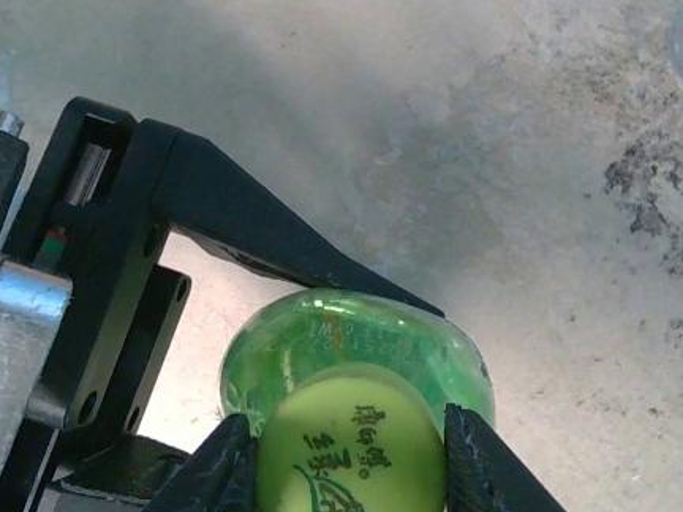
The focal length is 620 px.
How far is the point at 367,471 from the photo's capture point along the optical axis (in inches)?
3.74

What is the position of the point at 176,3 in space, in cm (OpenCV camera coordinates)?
(-9.0, -13.8, 33.2)

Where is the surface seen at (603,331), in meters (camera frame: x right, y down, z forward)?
(0.135, 0.038, 0.319)

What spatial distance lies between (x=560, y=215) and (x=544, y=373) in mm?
82

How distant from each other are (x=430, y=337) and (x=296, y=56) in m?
0.232

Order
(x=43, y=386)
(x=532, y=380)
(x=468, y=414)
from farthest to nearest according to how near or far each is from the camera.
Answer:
(x=532, y=380)
(x=43, y=386)
(x=468, y=414)

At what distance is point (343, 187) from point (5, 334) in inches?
10.06

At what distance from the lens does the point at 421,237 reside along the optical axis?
1.057ft

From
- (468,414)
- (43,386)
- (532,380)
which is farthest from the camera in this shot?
(532,380)

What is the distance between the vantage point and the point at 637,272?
1.058 ft

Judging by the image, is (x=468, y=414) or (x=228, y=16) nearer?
(x=468, y=414)

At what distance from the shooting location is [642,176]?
32.7 cm

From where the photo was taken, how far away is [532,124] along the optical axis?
0.329 meters

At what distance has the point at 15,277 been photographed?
7.8 cm

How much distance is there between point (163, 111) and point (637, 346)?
0.905 feet

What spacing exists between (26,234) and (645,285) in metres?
0.296

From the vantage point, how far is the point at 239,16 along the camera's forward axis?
33.2cm

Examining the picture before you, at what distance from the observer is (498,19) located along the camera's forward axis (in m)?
0.334

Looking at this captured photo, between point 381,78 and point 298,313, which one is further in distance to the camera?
point 381,78

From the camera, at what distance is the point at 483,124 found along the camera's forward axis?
32.8 cm

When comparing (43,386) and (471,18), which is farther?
(471,18)

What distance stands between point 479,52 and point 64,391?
279mm

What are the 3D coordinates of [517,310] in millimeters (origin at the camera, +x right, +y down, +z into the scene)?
(91, 28, 319)
